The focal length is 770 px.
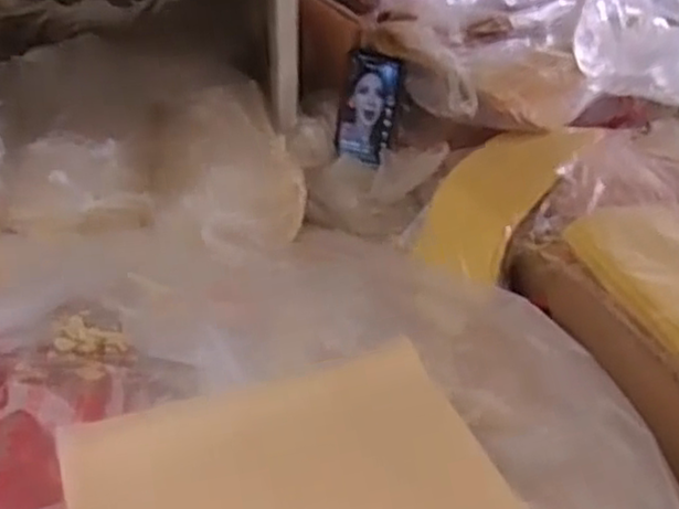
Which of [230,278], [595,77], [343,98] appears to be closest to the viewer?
[230,278]

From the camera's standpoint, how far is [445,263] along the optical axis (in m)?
0.827

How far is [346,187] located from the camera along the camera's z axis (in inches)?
35.62

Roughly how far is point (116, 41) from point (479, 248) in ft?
1.877

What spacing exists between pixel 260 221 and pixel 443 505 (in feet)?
1.150

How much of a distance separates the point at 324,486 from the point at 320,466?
1.7 cm

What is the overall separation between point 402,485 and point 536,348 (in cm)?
17.4

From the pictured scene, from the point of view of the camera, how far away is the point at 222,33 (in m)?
1.189

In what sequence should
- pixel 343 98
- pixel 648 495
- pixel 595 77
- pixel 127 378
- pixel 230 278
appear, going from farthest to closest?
pixel 343 98, pixel 595 77, pixel 230 278, pixel 127 378, pixel 648 495

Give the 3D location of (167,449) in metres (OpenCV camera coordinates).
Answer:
(-0.142, 0.161, 0.637)

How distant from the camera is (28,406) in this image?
2.164ft

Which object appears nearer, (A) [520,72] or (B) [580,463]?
(B) [580,463]

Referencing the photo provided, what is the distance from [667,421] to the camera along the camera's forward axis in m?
0.619

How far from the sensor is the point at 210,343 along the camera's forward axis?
0.716m

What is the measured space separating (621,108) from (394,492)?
653 mm

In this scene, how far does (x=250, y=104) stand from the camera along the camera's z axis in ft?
3.185

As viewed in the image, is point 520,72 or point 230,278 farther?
point 520,72

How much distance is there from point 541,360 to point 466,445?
0.105m

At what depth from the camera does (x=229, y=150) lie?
86.2cm

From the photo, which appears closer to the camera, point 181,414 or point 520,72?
point 181,414

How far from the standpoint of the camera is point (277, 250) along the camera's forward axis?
824 millimetres

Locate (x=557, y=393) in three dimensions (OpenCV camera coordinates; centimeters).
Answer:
(19.1, 12.2, 67.4)

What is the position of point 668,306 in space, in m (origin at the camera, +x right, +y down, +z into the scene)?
(0.284, 0.045, 0.665)
